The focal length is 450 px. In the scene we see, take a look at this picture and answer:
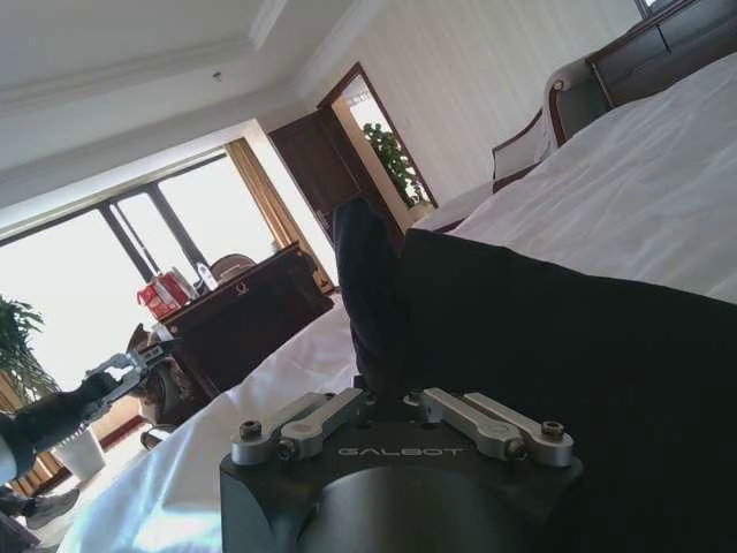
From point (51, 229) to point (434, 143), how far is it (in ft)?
12.203

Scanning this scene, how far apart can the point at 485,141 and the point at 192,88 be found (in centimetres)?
264.4

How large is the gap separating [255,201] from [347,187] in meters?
1.116

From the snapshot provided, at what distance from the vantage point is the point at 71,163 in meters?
3.902

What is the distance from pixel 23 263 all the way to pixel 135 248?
36.61 inches

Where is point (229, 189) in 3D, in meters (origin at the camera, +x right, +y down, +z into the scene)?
(-1.547, -1.053, 5.232)

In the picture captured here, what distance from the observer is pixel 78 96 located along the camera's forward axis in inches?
128.51

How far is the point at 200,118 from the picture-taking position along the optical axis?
4.531 metres

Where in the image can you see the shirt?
[554,345]

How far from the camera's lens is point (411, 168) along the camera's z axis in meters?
5.133

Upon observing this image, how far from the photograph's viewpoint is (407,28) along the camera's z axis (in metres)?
3.957

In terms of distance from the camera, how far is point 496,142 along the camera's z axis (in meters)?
3.920

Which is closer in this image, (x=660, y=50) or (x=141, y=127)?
(x=660, y=50)

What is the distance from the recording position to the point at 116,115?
3776mm

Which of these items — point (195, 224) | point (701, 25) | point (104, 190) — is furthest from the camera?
point (195, 224)

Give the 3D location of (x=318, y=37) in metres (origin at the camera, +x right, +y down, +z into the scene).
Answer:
(-0.433, -2.354, 4.348)

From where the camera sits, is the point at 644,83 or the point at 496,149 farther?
the point at 496,149

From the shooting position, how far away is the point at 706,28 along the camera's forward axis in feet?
7.573
